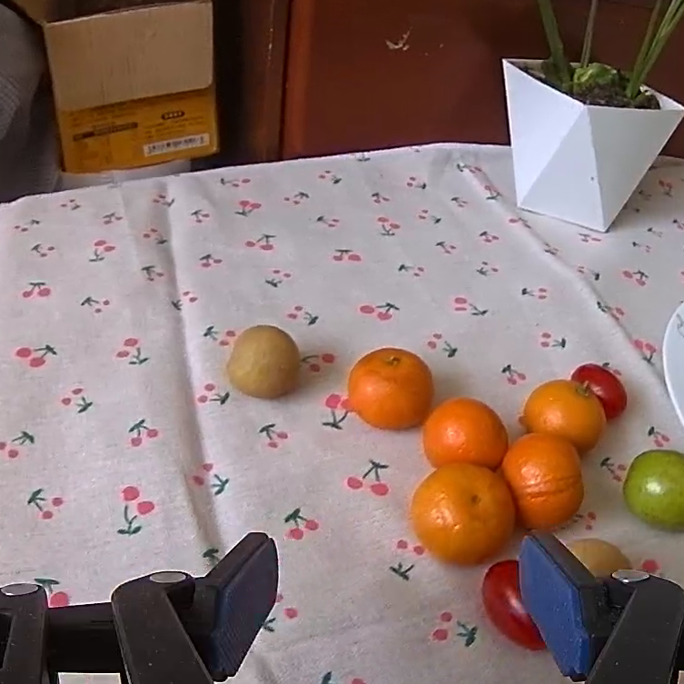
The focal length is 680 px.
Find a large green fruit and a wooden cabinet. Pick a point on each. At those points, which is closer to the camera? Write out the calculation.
Large green fruit: pixel (666, 490), depth ≈ 22.2 cm
Wooden cabinet: pixel (490, 29), depth ≈ 37.5 cm
Depths: 22.2 < 37.5
Closer to the camera: large green fruit
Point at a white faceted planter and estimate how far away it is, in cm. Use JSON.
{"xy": [586, 152], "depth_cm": 35.2}
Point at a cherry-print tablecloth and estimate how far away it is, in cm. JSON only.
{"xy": [173, 320], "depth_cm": 27.8}
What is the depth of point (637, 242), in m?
0.390
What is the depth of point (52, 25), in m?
0.386
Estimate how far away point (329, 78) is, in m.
0.370
